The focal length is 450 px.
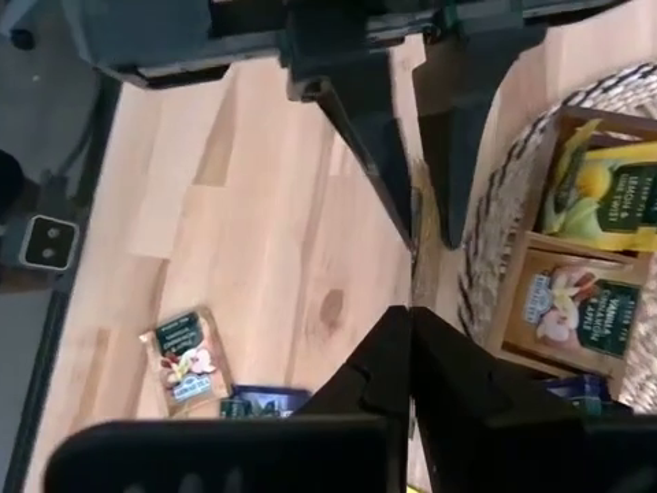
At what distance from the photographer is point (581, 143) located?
262 millimetres

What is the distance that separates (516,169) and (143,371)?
1.148 feet

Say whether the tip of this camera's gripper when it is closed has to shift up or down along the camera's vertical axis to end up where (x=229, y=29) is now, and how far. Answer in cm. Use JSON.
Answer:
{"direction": "up", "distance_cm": 8.1}

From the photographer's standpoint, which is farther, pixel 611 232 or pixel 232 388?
pixel 232 388

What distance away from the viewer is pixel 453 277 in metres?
0.329

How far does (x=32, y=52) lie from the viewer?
5.537 feet

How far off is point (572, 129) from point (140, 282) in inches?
14.45

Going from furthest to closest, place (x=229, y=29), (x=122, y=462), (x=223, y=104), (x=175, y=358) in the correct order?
(x=223, y=104), (x=175, y=358), (x=229, y=29), (x=122, y=462)

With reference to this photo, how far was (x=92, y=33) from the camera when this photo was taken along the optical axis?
117 mm

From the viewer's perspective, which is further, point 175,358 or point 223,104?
point 223,104

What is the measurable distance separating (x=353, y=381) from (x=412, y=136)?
12.55 inches

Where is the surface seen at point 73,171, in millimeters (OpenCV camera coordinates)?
(-235, -69, 434)

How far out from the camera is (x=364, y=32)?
134 mm

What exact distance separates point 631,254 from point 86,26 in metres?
0.283

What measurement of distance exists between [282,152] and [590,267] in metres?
0.258

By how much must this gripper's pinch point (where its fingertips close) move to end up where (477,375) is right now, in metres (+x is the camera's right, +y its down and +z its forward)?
(0.002, 0.002, -0.040)

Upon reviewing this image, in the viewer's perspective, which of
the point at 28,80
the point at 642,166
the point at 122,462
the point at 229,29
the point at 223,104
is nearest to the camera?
the point at 122,462

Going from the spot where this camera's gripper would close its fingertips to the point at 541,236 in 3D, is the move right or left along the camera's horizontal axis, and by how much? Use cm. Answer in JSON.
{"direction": "right", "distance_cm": 11.4}

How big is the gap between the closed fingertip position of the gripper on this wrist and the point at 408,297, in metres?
0.233

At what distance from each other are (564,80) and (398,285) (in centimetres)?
20.6

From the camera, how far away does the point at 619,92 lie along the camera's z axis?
1.013 ft

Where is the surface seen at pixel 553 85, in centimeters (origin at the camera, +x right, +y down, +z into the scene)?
(17.6, -12.6, 33.0)

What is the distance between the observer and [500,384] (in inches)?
2.56

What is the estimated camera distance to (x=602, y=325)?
0.813ft

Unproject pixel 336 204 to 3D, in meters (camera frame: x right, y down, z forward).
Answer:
(0.007, -0.034, 0.368)

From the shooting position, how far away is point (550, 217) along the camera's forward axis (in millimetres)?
269

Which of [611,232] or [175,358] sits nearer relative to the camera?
[611,232]
